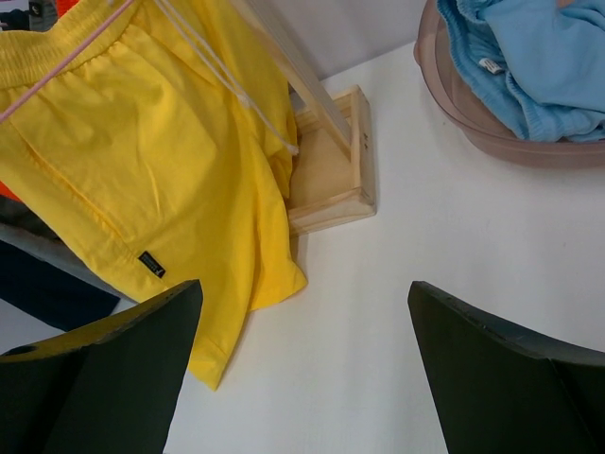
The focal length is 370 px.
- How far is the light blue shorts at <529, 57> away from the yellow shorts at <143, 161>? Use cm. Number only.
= 48.3
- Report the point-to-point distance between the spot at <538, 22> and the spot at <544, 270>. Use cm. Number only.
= 31.0
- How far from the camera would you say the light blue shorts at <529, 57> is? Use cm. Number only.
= 44.4
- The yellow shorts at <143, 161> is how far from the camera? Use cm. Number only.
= 42.6
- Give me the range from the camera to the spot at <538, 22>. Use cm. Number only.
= 44.9
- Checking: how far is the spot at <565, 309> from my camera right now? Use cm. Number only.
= 37.4
